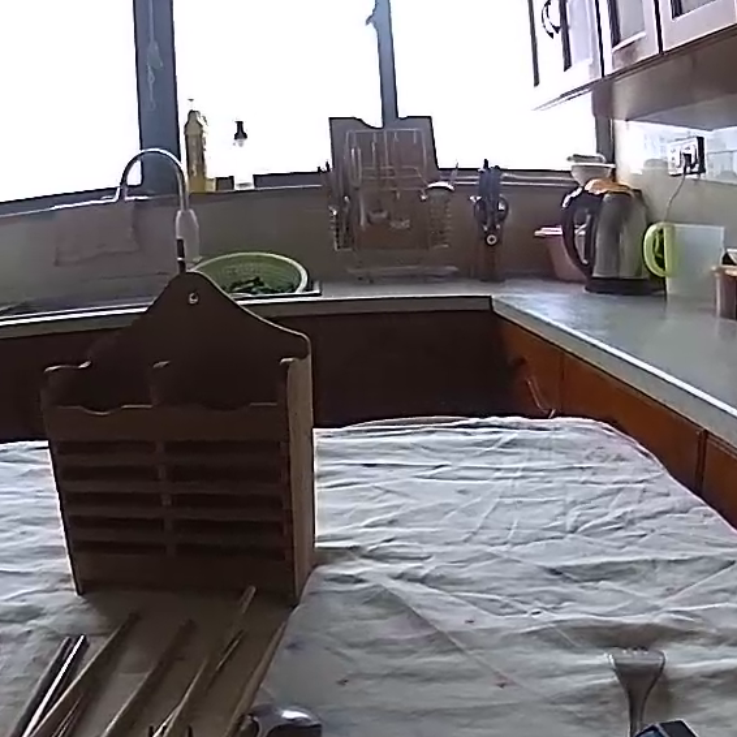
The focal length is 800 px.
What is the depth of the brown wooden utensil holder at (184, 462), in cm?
48.4
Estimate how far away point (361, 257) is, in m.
1.91
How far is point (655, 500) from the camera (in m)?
0.56
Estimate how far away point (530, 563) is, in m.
0.48
